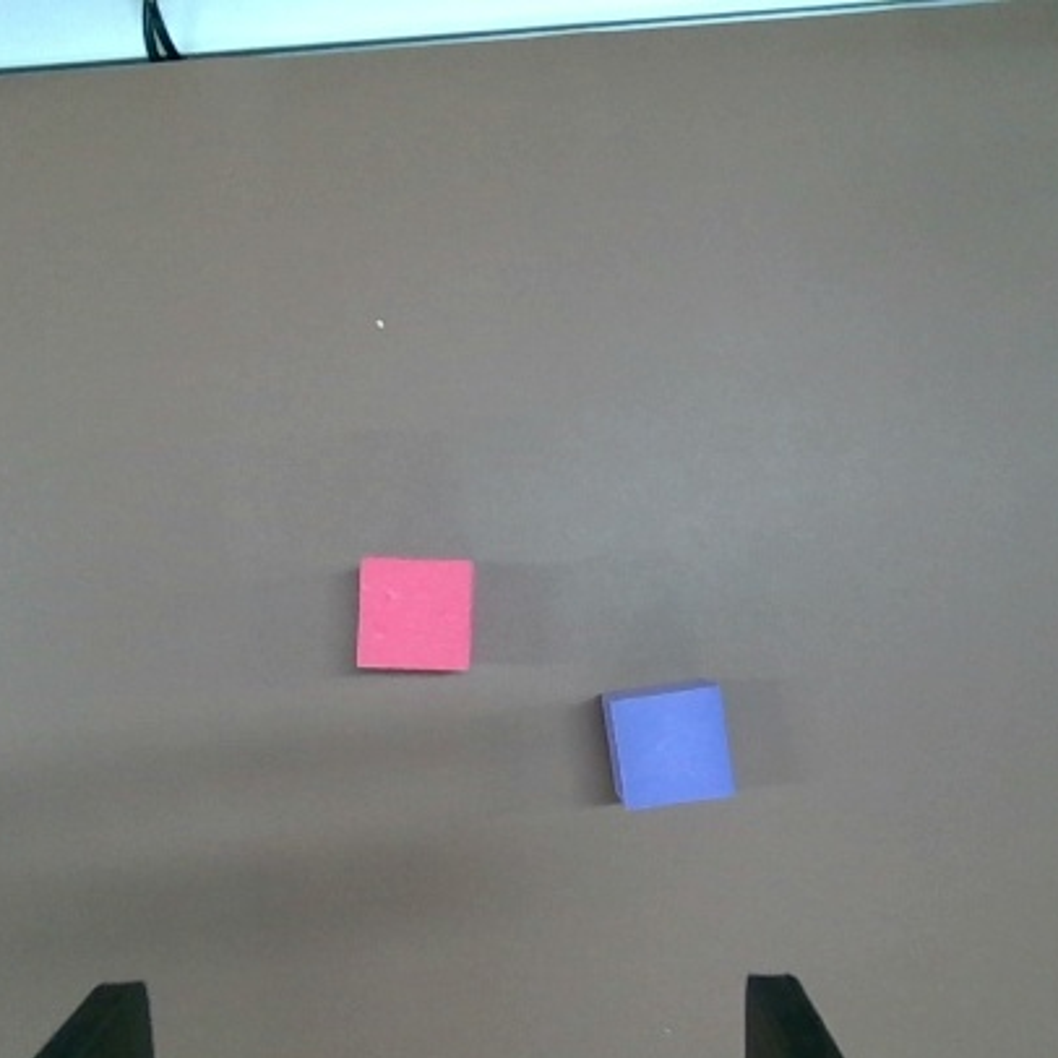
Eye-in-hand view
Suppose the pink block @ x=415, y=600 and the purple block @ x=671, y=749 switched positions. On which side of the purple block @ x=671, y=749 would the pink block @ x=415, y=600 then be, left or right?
Right.
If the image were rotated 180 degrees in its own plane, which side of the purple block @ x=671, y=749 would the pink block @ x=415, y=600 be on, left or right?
Right.
